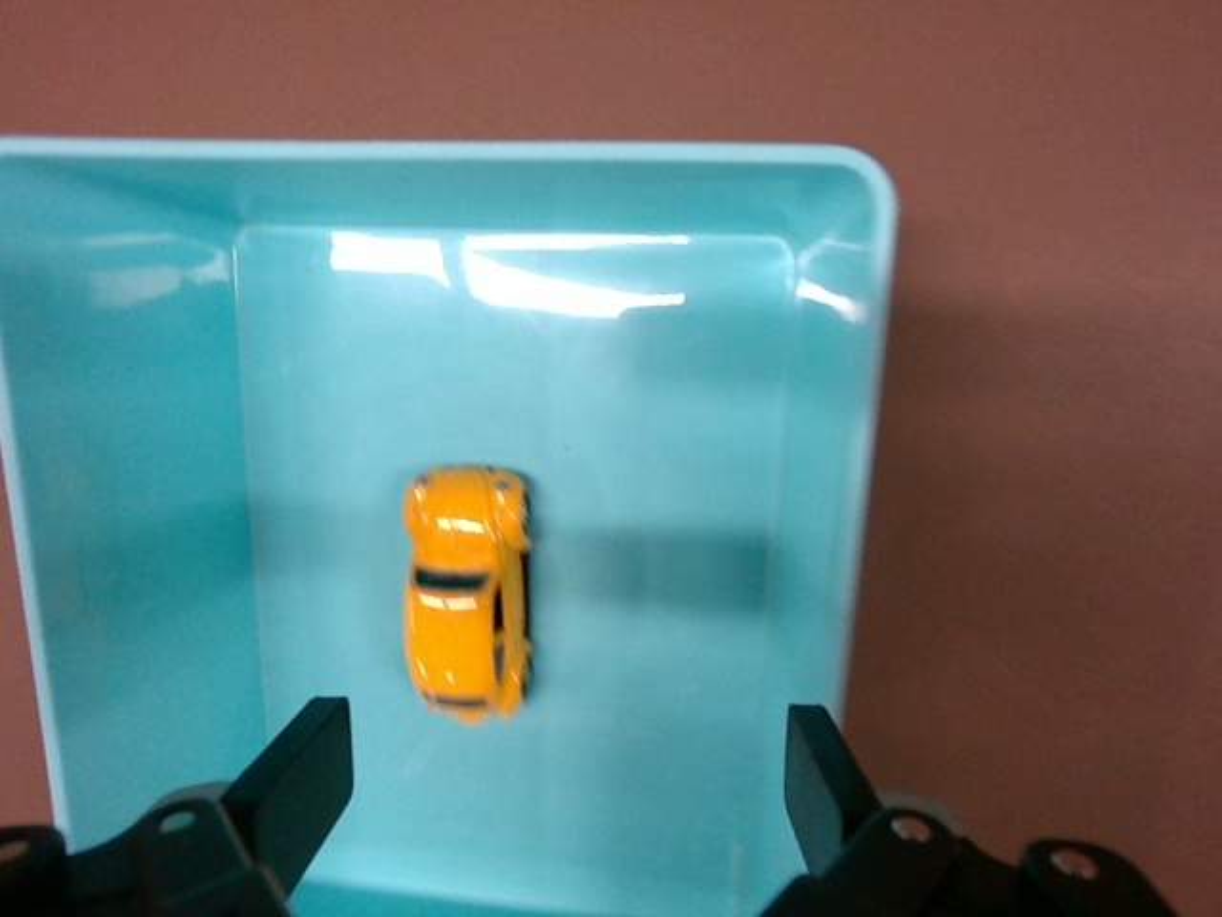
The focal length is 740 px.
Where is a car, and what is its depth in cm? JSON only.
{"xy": [464, 511], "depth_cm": 27.8}
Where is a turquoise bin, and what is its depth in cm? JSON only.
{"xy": [252, 333], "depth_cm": 29.9}
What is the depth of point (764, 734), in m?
0.309
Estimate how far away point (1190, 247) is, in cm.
25.5
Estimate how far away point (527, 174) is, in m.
0.199
